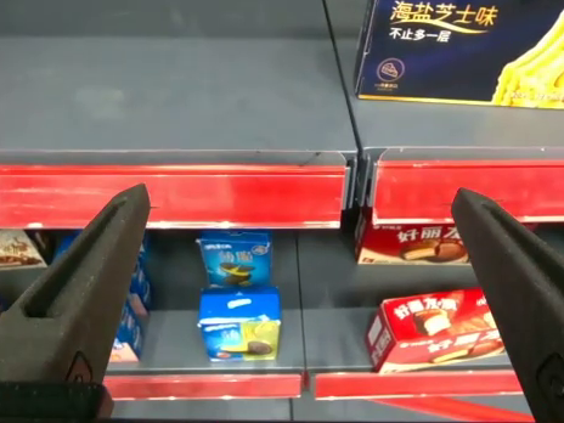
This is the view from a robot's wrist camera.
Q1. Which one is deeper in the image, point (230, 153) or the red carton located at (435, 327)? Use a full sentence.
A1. Out of the red carton located at (435, 327) and point (230, 153), the one further from the camera is the red carton located at (435, 327).

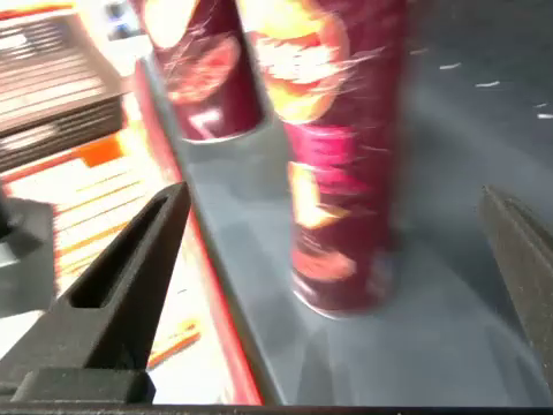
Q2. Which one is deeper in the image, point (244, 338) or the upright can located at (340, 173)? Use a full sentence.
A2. Out of the upright can located at (340, 173) and point (244, 338), the one further from the camera is point (244, 338).

